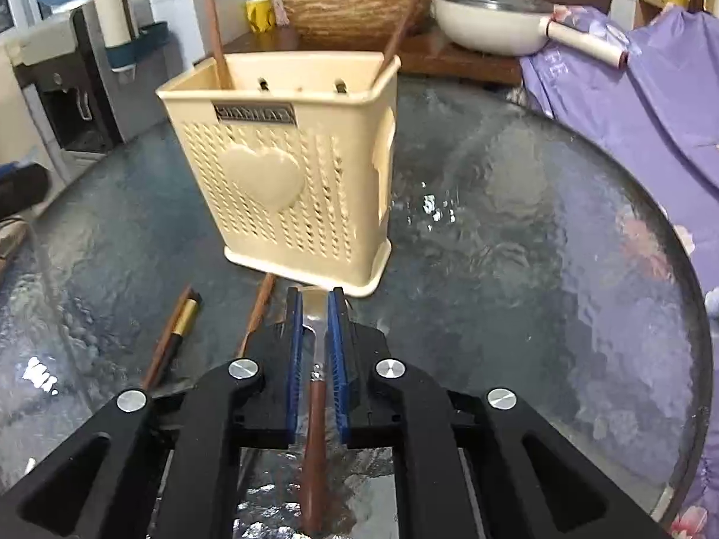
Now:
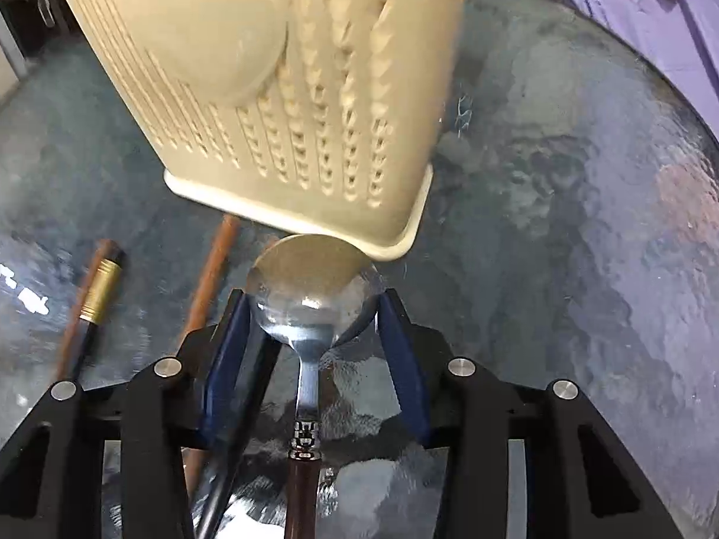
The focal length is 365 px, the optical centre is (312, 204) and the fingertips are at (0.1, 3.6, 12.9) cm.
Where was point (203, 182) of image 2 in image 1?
[250, 255]
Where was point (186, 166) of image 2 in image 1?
[242, 244]
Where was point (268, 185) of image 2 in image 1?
[293, 253]
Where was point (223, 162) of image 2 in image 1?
[267, 241]
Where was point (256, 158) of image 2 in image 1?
[286, 238]
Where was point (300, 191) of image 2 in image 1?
[311, 256]
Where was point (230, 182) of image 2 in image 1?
[270, 253]
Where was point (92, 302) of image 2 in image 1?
[182, 323]
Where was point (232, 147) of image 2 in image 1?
[273, 232]
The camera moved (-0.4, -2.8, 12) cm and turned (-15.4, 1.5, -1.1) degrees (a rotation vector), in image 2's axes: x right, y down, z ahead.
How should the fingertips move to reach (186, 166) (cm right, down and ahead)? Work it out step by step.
In image 1: (242, 244)
Lens distortion: small
Corrected for the turn = (242, 244) rotated by (15.4, -1.5, 1.1) degrees = (232, 144)
Disparity in x = 232 - 186 = 46 px
Pixels from centre = 232 - 312 = -80 px
Depth = (focal length * move right - pixels from centre * move ahead) / disparity = (365 * (-0.4) - (-80) * 12) / 46 = (-146 - (-960)) / 46 = 814 / 46 = 17.7 cm
Right of the camera ~ -6.4 cm
Down from the camera ~ -1.9 cm
Offset = (right, down, depth) - fingertips = (-6.4, -1.9, 17.7) - (0.1, 3.6, 12.9) = (-6.5, -5.5, 4.8) cm
Would closing now pinch that exact spot? no
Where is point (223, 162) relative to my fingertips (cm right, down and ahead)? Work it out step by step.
In image 1: (267, 241)
Lens distortion: small
Corrected for the turn = (267, 241) rotated by (15.4, -1.5, 1.1) degrees = (257, 141)
Disparity in x = 257 - 223 = 34 px
Pixels from centre = 257 - 312 = -55 px
Depth = (focal length * move right - pixels from centre * move ahead) / disparity = (365 * (-0.4) - (-55) * 12) / 34 = (-146 - (-660)) / 34 = 514 / 34 = 15.1 cm
Right of the camera = (x - centre x) * depth / focal length = (223 - 312) * 15.1 / 365 = -3.7 cm
Down from the camera = (y - centre y) * depth / focal length = (162 - 204) * 15.1 / 365 = -1.7 cm
Offset = (right, down, depth) - fingertips = (-3.7, -1.7, 15.1) - (0.1, 3.6, 12.9) = (-3.8, -5.3, 2.2) cm
Would closing now pinch that exact spot? no
